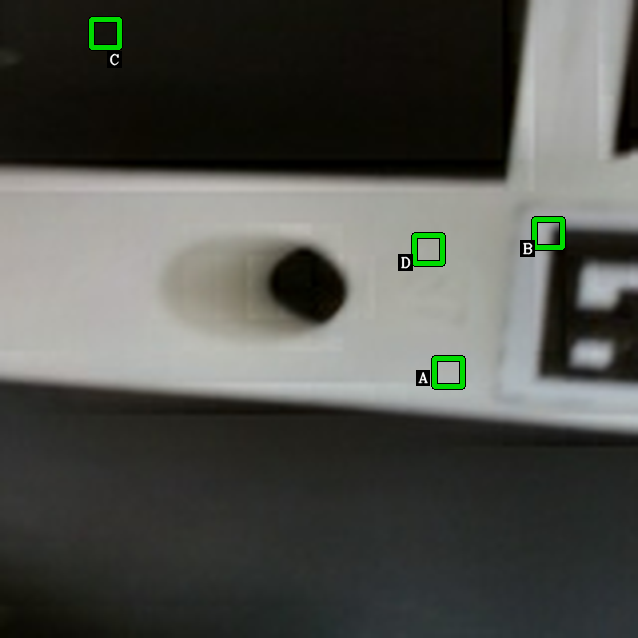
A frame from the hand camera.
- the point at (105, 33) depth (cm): 11.7
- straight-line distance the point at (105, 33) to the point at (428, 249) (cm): 6.4
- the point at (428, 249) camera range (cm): 8.3
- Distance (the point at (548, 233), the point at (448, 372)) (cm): 2.0
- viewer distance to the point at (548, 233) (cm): 8.1
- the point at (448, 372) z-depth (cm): 8.4
